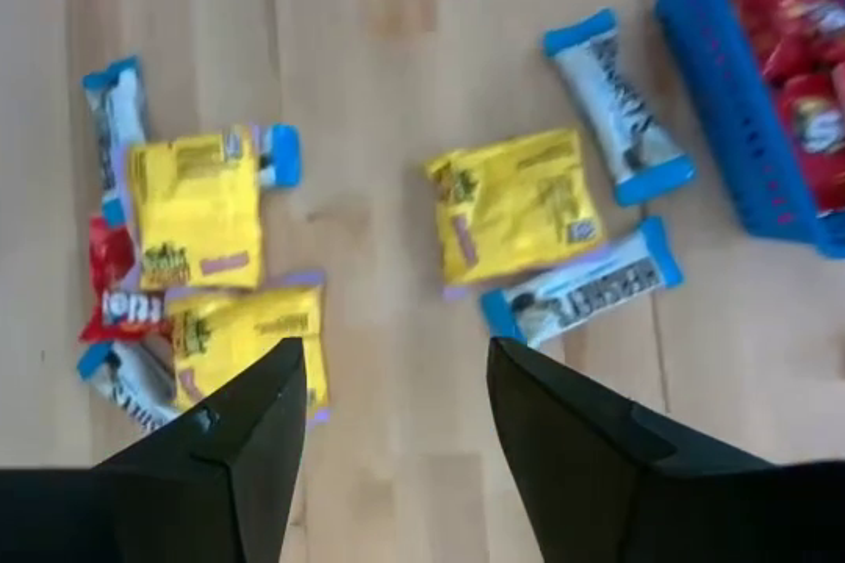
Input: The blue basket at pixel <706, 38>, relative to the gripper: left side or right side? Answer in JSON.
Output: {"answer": "right"}
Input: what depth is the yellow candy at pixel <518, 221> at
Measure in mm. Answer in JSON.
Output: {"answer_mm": 232}
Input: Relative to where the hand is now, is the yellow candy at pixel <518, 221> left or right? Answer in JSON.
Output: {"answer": "right"}
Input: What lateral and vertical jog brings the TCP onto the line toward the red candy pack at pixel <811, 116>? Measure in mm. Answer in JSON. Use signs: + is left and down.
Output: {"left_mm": -173, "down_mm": -45}
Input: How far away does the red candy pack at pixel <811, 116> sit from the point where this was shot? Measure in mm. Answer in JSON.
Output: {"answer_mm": 206}
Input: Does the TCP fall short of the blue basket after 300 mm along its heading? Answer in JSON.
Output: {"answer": false}
